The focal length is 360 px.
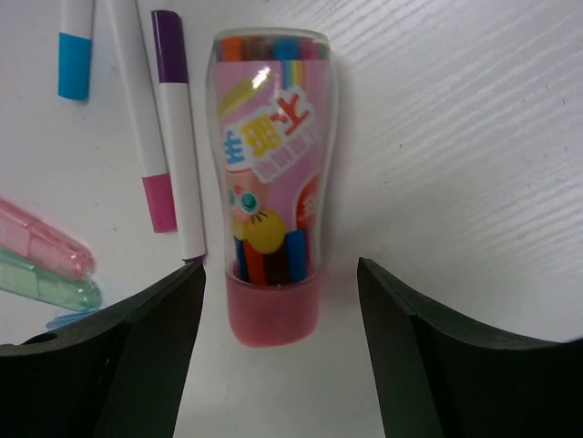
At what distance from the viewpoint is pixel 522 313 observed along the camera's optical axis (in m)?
0.160

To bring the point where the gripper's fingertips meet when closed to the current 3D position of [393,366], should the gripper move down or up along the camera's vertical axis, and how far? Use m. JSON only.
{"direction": "down", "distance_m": 0.020}

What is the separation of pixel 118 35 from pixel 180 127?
0.167ft

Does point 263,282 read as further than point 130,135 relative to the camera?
No

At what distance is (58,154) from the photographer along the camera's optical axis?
203 mm

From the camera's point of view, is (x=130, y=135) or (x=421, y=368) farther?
(x=130, y=135)

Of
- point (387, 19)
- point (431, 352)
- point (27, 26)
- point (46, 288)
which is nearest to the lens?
point (431, 352)

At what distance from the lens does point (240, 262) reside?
0.476ft

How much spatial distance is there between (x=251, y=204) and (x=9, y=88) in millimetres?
172

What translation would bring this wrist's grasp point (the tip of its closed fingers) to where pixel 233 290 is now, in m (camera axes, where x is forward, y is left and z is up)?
(0.004, 0.020, -0.010)

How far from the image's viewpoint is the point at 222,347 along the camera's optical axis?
0.696 feet

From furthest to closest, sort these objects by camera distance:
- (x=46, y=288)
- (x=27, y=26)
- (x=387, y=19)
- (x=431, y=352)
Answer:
(x=46, y=288)
(x=27, y=26)
(x=387, y=19)
(x=431, y=352)

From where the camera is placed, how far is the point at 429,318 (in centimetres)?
8.4

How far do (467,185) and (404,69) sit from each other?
0.179 ft

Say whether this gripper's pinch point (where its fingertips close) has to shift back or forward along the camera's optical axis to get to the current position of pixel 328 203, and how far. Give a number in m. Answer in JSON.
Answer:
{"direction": "forward", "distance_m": 0.020}

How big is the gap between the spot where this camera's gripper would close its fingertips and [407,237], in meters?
0.060

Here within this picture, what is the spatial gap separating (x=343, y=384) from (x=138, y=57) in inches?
7.80

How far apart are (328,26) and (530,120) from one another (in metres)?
0.088

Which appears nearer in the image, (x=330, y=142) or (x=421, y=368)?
(x=421, y=368)

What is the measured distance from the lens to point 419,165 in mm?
154

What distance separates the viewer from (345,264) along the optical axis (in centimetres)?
17.6

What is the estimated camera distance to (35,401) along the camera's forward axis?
55 millimetres

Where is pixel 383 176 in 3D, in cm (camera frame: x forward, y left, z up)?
(15.9, -4.0, 2.0)

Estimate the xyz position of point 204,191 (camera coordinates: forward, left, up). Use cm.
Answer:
(18.5, 4.6, 1.6)

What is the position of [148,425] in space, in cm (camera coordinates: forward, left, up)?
(9.1, 3.7, -5.2)

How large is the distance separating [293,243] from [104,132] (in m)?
0.125

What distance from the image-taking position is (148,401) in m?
0.092
